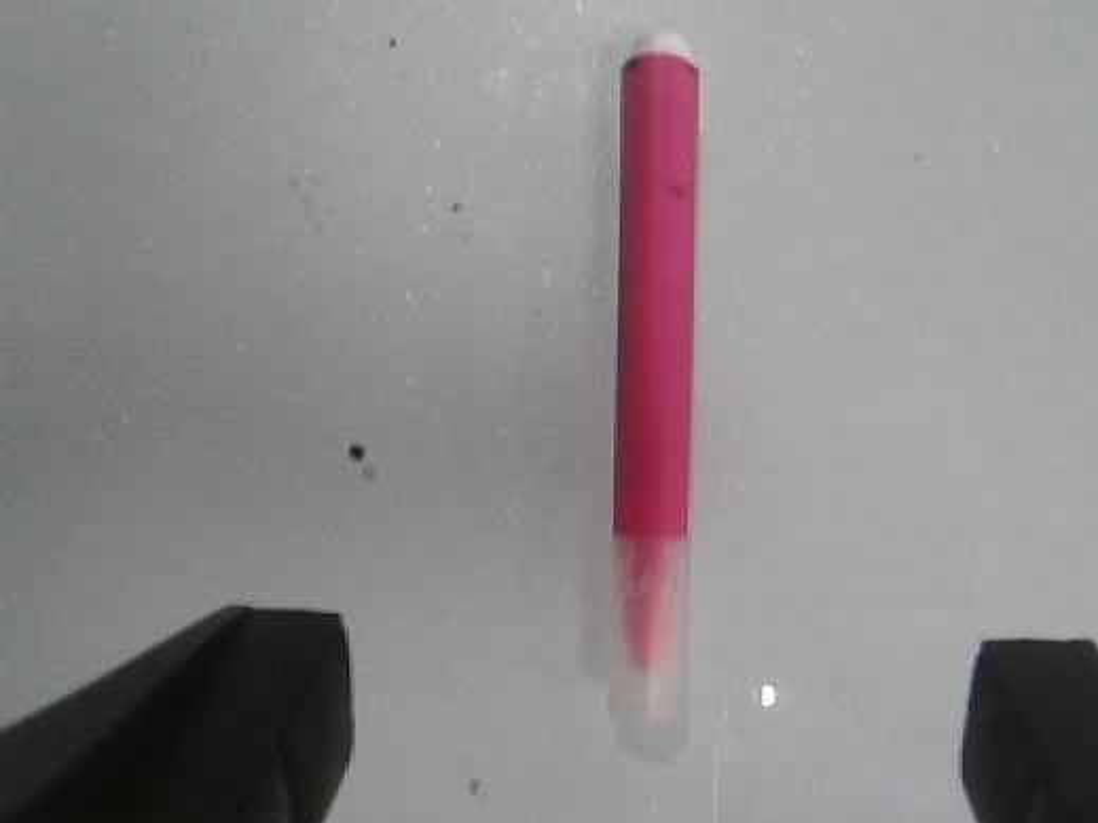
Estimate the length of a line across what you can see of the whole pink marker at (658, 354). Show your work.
Actual span ≈ 1.5 cm
Endpoints: (619, 353), (693, 355)
Apparent span = √((693 − 619)² + (355 − 353)²) = 74 px
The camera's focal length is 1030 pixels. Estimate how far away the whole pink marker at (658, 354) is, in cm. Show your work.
Depth = focal length × actual span ÷ apparent span = 1030 × 1.5 ÷ 74 = 20.9 cm
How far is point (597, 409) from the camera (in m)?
0.22
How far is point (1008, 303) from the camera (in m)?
0.23
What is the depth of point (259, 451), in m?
0.22
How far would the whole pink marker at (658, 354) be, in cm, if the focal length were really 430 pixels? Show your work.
Depth = focal length × actual span ÷ apparent span = 430 × 1.5 ÷ 74 = 8.7 cm
